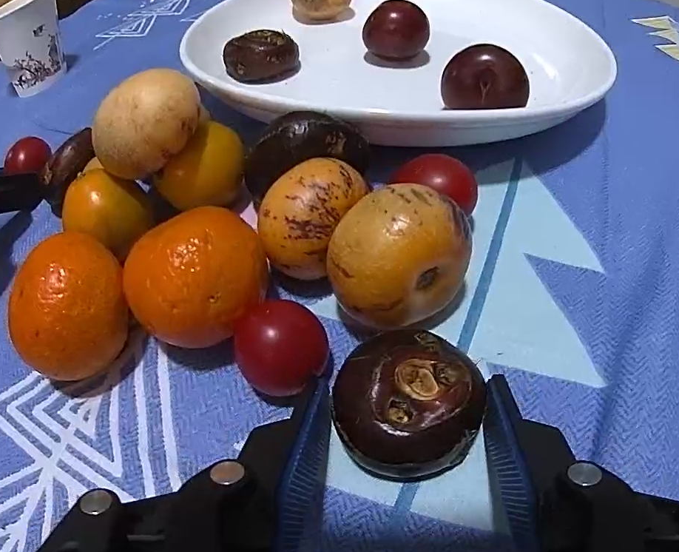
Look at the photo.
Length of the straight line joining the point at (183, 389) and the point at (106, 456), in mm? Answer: 35
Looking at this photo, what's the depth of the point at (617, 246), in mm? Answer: 159
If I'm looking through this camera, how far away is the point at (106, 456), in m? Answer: 0.123
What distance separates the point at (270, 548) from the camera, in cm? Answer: 6.5
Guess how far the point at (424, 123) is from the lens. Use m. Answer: 0.158
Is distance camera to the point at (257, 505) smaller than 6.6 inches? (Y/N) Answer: Y
